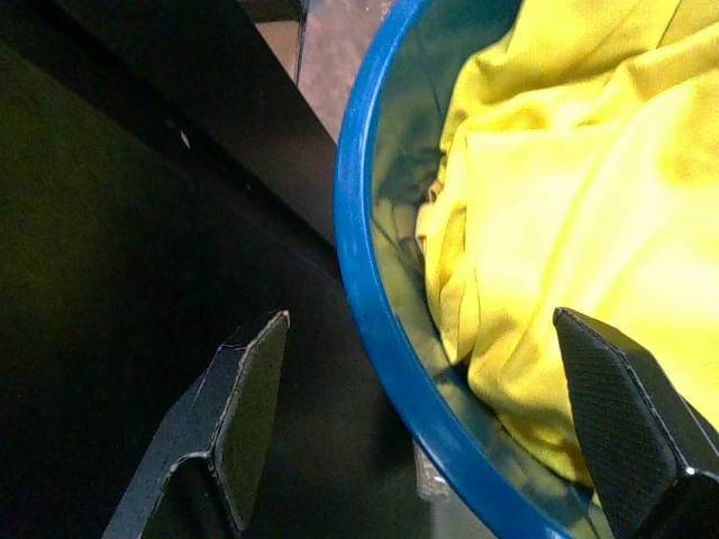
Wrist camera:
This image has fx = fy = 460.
estimated 3D distance, the surface at <597, 30> to the yellow clothes at pixel <585, 168>: 0.06 m
estimated 3D distance, the surface at <676, 422> to the surface at <662, 164>: 0.16 m
estimated 3D distance, the surface at <260, 330> to the surface at <471, 439>: 0.07 m
estimated 3D distance, the surface at <457, 437> to the surface at <173, 48>: 0.20 m
the yellow clothes at pixel <585, 168> observed depth: 0.21 m
the surface at <471, 439> z distance from camera: 0.13 m
foreground pick, the surface at <173, 48> vs the surface at <676, 422>: the surface at <676, 422>
the surface at <662, 164> camera range: 0.19 m
